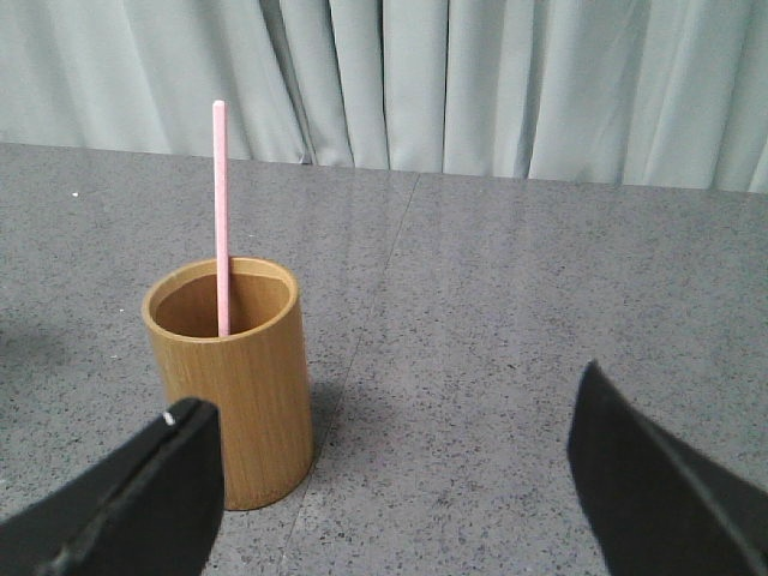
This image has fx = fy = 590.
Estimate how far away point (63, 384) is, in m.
0.45
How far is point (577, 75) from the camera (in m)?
0.68
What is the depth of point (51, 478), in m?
0.38
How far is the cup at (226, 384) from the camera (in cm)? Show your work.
Real span ~ 7.4 cm
Opposite edges: (171, 401), (305, 361)
Span in the image = sqrt((305 - 171)**2 + (401 - 361)**2) = 140 px
Distance from the camera = focal length * real span / span in the image = 590 * 7.4 / 140 = 31.2 cm
